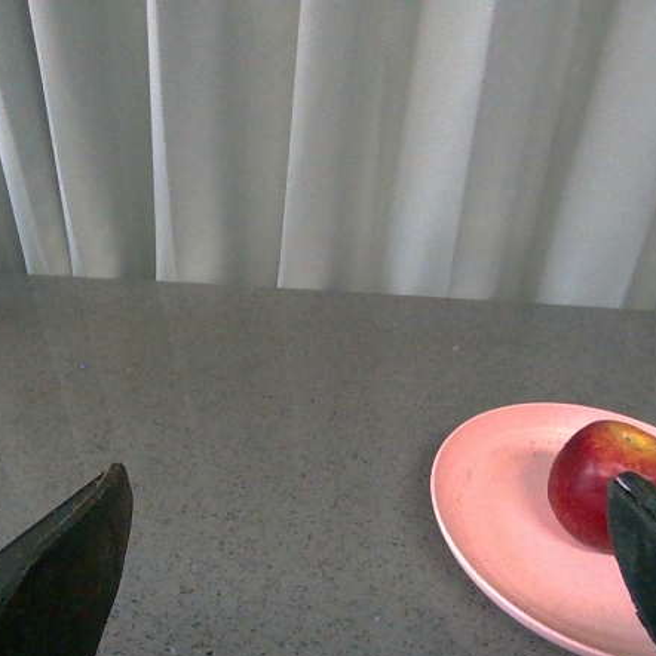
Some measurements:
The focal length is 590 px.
Along the approach direction, how far is the plate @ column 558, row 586 past the fingertips, in cm? A rough figure will do. Number only.
17

Lining up with the plate — what's the left/right and up/down move for the gripper, in cm? A rough figure will do.
15 to the right; 23 down

Side offset from my fingertips to the apple, in cm? A rough figure will do.
18 to the right

